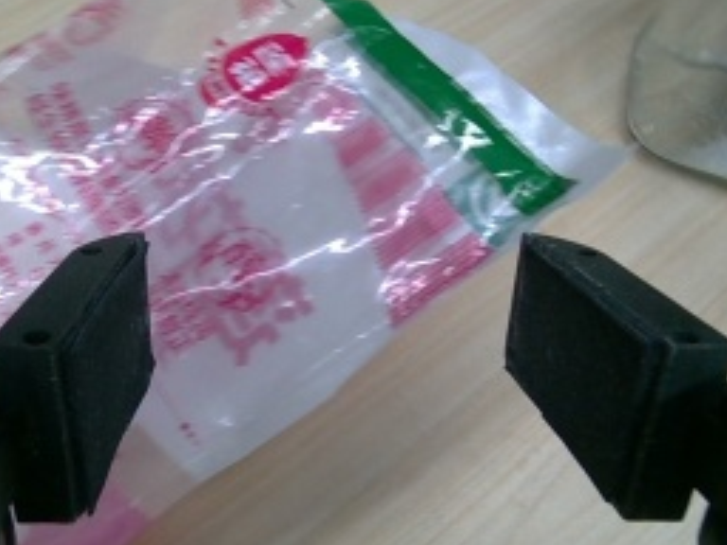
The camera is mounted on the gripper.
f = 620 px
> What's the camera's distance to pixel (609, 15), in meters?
It's about 0.282 meters away.
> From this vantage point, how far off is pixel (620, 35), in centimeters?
Estimated at 27.8 centimeters.
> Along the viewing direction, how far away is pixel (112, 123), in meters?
Pixel (112, 123) sits about 0.142 meters away.
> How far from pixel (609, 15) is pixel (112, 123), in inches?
Roughly 9.1 inches in a straight line.
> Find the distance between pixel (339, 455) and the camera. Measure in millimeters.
Pixel (339, 455) sits about 177 millimeters away.
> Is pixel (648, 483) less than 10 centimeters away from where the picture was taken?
yes
